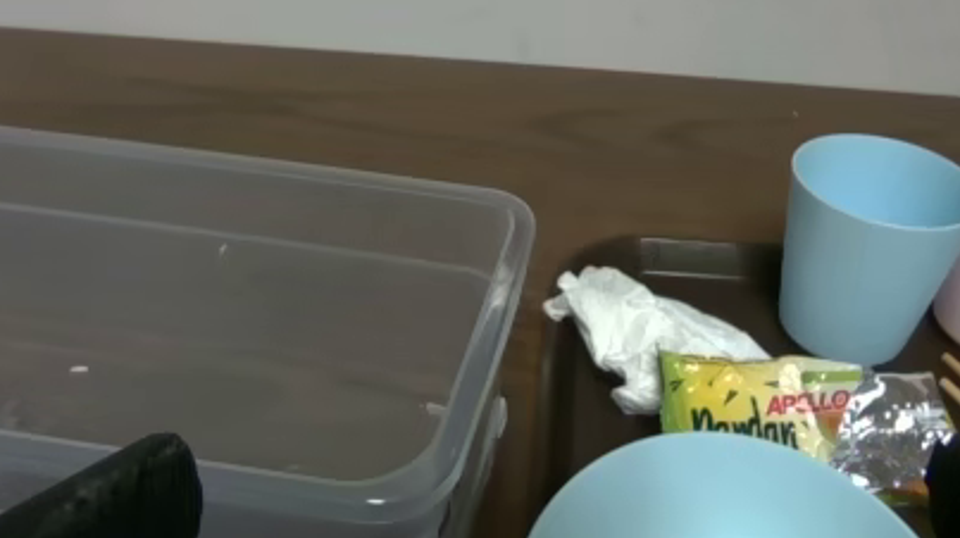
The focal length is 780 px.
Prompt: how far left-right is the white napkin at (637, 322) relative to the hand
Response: 28mm right

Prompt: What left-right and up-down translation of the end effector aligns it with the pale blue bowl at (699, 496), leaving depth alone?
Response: 41mm right; 118mm down

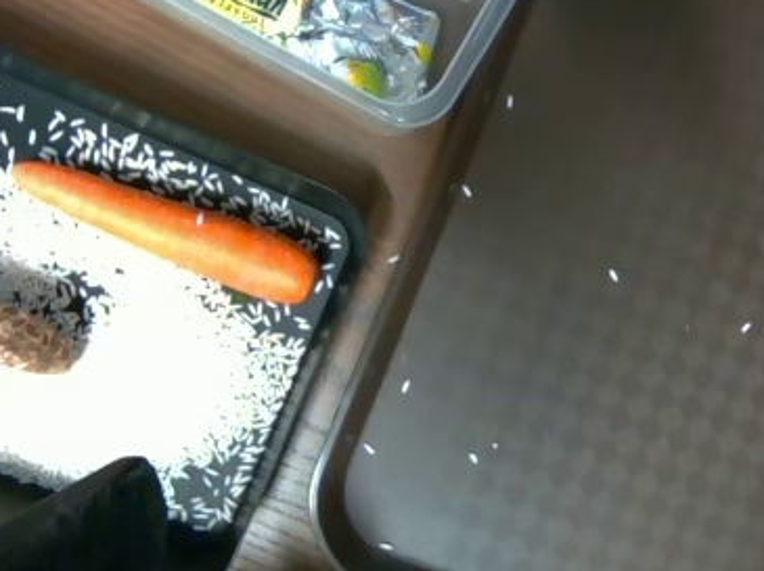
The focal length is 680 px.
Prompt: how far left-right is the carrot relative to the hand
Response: 120mm left

